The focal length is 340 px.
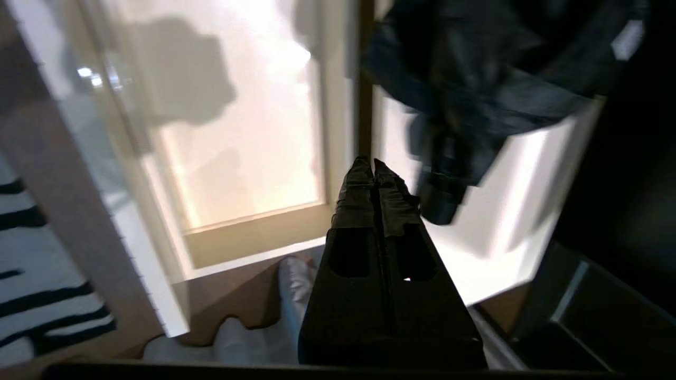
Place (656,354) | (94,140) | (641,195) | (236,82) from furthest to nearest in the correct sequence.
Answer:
(656,354)
(641,195)
(236,82)
(94,140)

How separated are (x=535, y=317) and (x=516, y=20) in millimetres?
691

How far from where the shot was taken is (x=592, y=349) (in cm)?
72.6

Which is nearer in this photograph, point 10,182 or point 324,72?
point 324,72

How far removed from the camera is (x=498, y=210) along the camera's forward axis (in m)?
0.40

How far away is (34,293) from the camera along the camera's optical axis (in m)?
0.66

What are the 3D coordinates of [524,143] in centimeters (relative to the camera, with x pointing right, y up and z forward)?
(19.5, 5.0, 35.6)

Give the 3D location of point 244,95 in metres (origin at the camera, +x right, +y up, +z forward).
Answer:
(-0.097, 0.097, 0.343)

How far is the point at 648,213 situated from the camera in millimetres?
452

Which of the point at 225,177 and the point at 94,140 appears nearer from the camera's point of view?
the point at 94,140

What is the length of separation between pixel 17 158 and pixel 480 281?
752 mm

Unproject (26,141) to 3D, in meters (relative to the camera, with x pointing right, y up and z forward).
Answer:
(-0.510, 0.080, 0.546)

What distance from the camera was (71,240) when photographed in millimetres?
646

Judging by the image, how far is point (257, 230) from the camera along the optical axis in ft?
1.35

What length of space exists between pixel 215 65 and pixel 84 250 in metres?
0.57

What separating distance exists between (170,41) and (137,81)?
4.5 centimetres

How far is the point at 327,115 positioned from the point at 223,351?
0.71 m

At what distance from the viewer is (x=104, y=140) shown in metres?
0.22

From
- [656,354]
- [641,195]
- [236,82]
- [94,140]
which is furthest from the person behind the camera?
[656,354]

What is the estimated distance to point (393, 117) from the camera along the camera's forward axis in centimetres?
28.7

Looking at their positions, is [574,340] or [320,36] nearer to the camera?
[320,36]

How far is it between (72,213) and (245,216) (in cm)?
43.2

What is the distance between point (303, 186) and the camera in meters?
0.43
